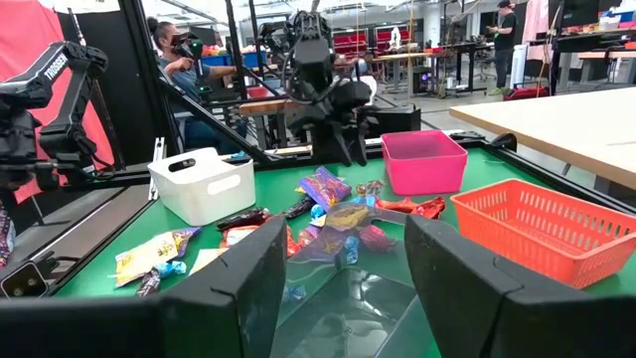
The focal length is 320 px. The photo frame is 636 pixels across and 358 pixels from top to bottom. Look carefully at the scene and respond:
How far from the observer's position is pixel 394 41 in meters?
3.914

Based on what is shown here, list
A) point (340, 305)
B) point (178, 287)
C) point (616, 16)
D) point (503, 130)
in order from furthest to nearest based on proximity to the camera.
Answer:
1. point (616, 16)
2. point (503, 130)
3. point (340, 305)
4. point (178, 287)

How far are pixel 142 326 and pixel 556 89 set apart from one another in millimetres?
3088

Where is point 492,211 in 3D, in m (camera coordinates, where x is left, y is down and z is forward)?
(-0.226, 0.043, 0.418)

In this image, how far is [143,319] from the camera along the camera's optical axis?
0.034 m

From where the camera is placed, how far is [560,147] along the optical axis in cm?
61.9

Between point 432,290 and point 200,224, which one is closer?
point 432,290

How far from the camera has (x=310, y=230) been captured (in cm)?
43.4

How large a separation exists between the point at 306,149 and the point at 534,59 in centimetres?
260.5

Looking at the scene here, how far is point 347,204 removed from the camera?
1.182ft

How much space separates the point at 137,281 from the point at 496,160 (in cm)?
66.4

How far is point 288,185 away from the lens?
659mm

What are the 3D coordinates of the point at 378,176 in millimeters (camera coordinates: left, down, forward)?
(-120, -3, 645)

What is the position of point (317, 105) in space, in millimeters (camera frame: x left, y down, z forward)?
(0, -116, 523)

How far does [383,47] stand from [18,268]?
4.128 m

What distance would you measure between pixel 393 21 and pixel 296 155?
3694mm

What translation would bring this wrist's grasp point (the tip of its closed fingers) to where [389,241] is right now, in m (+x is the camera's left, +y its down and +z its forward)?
(-0.065, 0.048, 0.236)

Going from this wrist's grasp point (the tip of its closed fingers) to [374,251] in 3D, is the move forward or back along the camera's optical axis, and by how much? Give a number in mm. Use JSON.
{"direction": "forward", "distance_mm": 251}

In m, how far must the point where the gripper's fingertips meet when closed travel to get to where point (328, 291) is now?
0.259

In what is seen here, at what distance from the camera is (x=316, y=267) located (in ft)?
1.140

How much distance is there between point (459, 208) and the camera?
0.373 m

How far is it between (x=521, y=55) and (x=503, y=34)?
465mm

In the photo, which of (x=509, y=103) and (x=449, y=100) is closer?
(x=509, y=103)

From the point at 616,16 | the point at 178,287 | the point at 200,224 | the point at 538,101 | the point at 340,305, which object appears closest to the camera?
the point at 178,287

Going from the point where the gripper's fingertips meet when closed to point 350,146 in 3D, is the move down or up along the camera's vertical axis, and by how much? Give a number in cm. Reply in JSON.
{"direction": "up", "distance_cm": 7.6}

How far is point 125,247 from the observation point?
495 millimetres

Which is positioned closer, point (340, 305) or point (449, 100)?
point (340, 305)
